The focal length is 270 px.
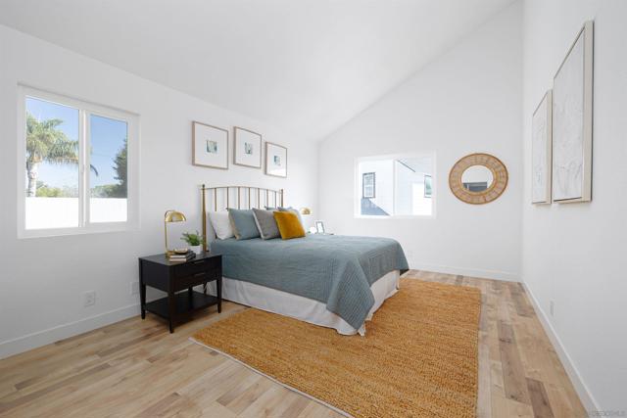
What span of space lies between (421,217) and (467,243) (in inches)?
30.0

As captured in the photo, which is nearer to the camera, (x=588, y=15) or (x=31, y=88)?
(x=588, y=15)

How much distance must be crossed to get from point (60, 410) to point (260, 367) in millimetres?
1044

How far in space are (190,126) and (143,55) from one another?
2.73 feet

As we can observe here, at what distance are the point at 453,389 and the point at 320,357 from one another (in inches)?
32.5

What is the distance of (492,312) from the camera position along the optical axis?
274cm

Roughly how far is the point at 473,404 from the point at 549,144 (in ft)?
6.74

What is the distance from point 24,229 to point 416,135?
482 centimetres

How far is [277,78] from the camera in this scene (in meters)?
3.47

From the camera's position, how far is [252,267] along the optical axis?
2789 mm

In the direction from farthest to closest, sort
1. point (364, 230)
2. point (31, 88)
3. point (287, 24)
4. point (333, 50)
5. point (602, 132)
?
1. point (364, 230)
2. point (333, 50)
3. point (287, 24)
4. point (31, 88)
5. point (602, 132)

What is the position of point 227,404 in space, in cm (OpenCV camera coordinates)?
(-46, 106, 148)

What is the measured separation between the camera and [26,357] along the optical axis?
1927 mm

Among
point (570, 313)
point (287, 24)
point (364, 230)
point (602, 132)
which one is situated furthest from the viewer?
point (364, 230)

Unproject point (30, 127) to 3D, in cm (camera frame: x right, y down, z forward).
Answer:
(-220, -63, 212)

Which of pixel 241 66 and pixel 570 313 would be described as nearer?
pixel 570 313

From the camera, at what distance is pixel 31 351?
2002 millimetres

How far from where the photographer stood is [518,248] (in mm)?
3803

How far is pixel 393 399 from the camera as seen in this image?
1.49m

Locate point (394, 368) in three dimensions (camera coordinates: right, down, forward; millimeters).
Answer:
(527, 1042, 1779)

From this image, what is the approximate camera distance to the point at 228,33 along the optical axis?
2623 mm

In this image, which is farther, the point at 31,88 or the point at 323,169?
the point at 323,169

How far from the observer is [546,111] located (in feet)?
7.58
